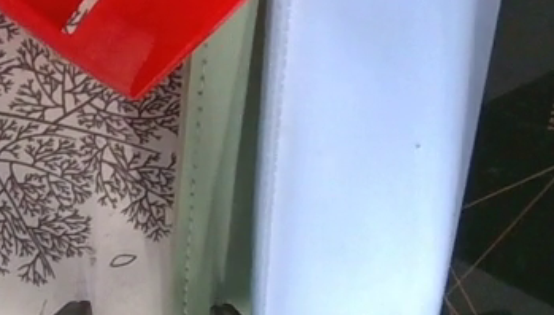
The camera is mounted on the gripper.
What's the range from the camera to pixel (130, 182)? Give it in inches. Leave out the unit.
5.6
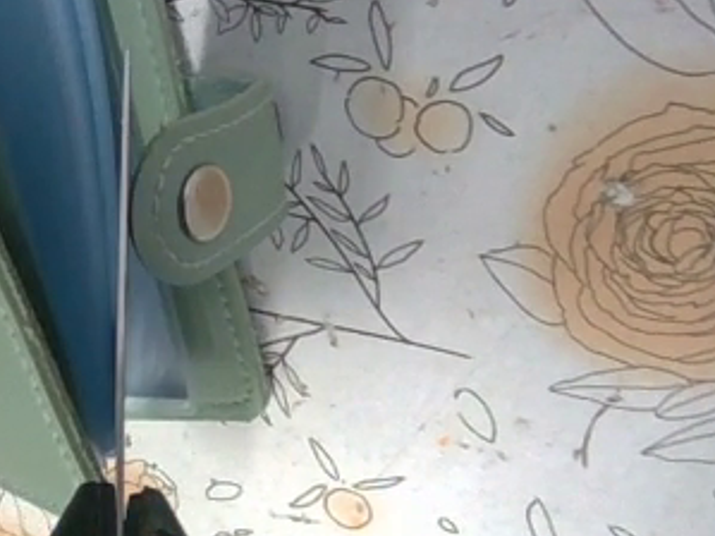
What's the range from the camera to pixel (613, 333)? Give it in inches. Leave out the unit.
6.6
